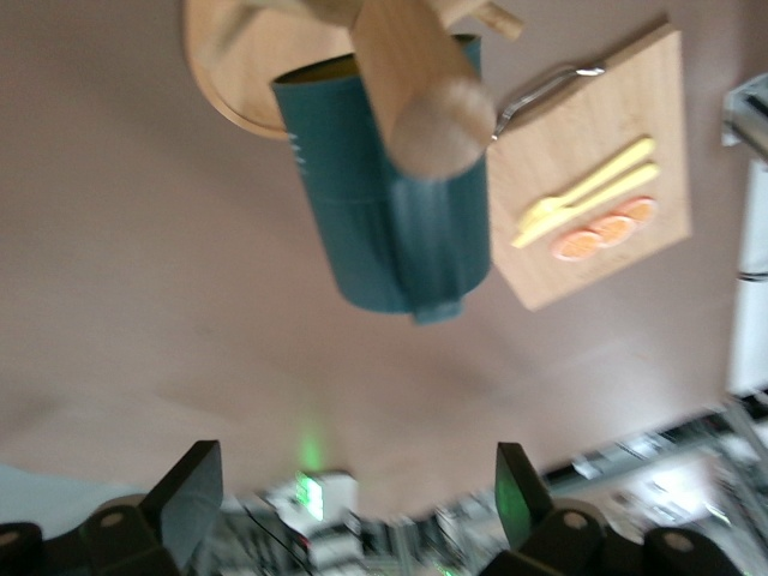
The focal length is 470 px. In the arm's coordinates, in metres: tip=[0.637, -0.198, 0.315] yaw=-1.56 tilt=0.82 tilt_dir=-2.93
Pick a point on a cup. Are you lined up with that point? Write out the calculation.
Cup: at (391, 204)
Where the gripper would land if lowered vertically: (286, 71)
Error right in the picture: about 0.027 m
Error up in the picture: about 0.066 m (as if seen from straight overhead; perspective puts the point's pixel below the landing spot)
Picture right, in the arm's axes = (cos(yaw), sin(yaw)) = (cos(-1.56), sin(-1.56)) = (0.011, -1.000)
Picture up, in the arm's axes = (-sin(yaw), cos(yaw)) = (1.000, 0.011)
Move = error right * picture right + error up * picture up = 0.027 * (0.011, -1.000) + 0.066 * (1.000, 0.011) = (0.066, -0.026) m
Target = tip + move = (0.637, -0.198) + (0.066, -0.026) = (0.703, -0.224) m
Length of the move = sqrt(0.066^2 + (-0.026)^2) = 0.071 m
Lined up (within 0.02 m)? 0.071 >= 0.02, so no
